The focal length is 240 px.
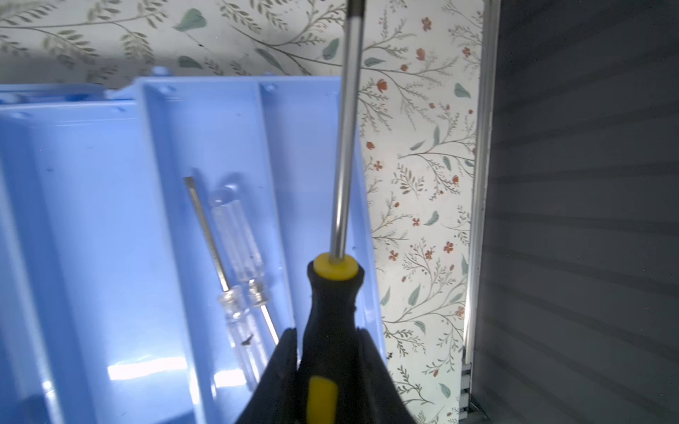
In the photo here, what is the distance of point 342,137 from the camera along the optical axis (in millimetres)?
71

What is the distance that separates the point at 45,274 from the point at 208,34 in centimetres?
23.6

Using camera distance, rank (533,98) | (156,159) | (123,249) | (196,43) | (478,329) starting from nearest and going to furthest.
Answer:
1. (156,159)
2. (123,249)
3. (196,43)
4. (533,98)
5. (478,329)

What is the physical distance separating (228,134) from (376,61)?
0.235 metres

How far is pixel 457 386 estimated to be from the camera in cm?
36.6

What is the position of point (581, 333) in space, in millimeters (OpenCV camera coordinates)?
(321, 149, 299)

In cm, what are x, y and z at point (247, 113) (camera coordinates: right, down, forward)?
(-5.4, -5.9, 15.9)

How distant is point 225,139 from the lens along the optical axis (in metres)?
0.156

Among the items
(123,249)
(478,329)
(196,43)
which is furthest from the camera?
(478,329)

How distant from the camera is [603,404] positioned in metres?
0.278

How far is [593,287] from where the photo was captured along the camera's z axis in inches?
11.47

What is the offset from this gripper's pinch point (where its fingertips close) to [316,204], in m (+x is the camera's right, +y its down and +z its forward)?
(-0.007, -0.052, 0.081)

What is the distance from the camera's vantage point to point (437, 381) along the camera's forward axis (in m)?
0.354

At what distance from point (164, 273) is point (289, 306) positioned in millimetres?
94

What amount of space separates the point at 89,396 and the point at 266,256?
15.0 centimetres

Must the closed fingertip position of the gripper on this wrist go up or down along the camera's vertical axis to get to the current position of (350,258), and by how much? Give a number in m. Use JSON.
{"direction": "up", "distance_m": 0.032}

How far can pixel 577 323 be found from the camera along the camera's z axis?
0.995ft

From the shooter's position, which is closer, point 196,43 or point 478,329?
point 196,43

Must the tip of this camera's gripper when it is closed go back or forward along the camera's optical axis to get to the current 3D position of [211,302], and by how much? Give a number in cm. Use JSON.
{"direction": "forward", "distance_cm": 5.9}

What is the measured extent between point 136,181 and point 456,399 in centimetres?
48.8

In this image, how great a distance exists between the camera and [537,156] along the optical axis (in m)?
0.355

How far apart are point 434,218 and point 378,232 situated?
90mm

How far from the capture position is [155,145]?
0.130 metres

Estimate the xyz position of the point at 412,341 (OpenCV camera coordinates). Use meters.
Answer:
(0.122, 0.180, 0.338)

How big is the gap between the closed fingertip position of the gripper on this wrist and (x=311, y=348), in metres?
0.023

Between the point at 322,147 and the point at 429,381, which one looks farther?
the point at 429,381

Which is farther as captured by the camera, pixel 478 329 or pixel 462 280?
pixel 478 329
